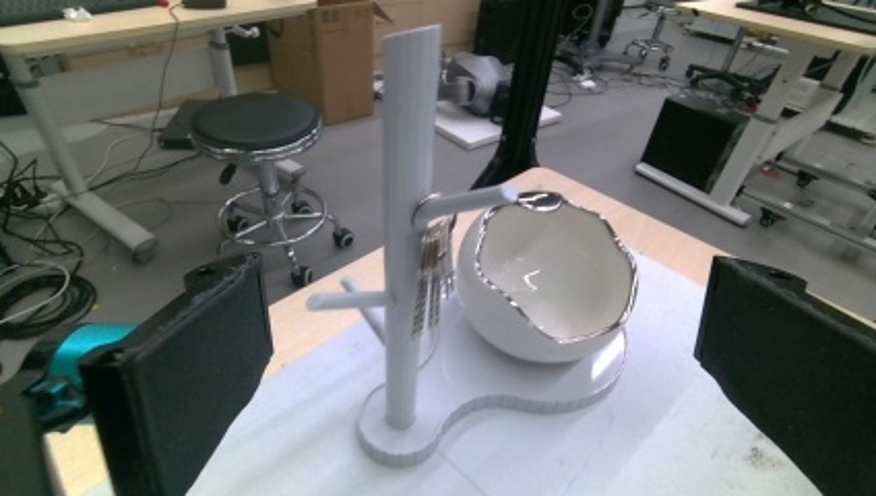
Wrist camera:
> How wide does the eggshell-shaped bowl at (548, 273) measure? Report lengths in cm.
13.0 cm.
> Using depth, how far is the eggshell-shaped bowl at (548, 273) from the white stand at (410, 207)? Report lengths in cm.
23.0 cm.
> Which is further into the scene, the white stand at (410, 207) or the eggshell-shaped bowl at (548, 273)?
The eggshell-shaped bowl.
